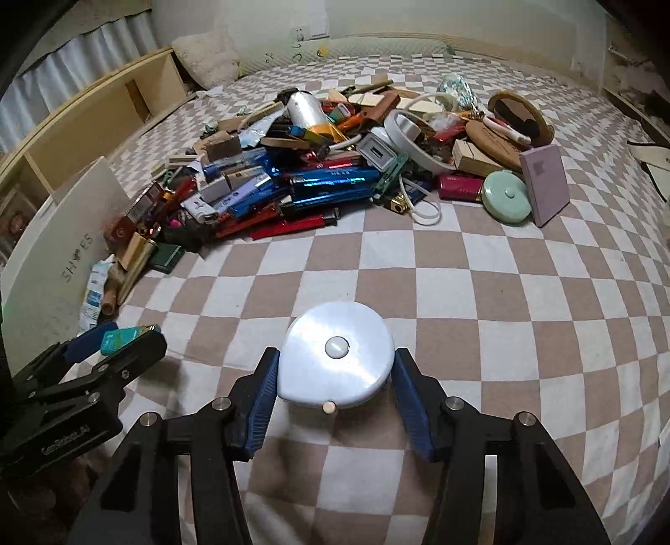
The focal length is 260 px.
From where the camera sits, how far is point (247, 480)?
0.108 meters

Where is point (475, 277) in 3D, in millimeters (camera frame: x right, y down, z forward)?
(94, -7, 158)

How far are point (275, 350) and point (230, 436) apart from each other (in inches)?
2.01

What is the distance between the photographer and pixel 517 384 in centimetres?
11.3

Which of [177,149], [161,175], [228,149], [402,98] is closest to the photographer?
[228,149]

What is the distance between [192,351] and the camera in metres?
0.161

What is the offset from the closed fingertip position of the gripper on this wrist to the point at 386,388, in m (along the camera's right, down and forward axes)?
(0.025, 0.017, 0.001)

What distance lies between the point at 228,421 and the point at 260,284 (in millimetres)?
129

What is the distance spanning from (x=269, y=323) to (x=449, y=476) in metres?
0.141

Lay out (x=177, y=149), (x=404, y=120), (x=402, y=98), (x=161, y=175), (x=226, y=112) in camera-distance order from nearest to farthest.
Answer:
(x=404, y=120), (x=402, y=98), (x=161, y=175), (x=177, y=149), (x=226, y=112)

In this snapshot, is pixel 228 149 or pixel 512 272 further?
pixel 228 149

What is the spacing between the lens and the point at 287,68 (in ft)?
2.387

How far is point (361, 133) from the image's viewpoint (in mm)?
272

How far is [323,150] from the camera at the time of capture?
24.0 cm

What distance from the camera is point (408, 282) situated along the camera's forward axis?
0.547 feet

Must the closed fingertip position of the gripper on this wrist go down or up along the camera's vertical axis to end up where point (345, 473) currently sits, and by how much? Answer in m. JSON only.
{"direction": "down", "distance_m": 0.057}

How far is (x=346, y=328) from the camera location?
116mm

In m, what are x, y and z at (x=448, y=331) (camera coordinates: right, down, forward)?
(0.066, 0.025, 0.142)

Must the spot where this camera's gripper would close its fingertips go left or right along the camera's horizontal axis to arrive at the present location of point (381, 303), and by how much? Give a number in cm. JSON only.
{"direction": "right", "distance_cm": 2.7}

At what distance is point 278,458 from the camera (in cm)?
11.6

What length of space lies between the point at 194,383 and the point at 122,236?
0.683ft

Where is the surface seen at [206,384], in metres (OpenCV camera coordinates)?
(-0.085, 0.062, 0.145)

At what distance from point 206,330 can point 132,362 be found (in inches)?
2.78

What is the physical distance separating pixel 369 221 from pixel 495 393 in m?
0.158

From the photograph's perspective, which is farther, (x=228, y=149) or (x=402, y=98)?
(x=402, y=98)

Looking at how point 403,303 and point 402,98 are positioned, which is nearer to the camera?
point 403,303

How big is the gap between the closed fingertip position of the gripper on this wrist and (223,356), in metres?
0.081
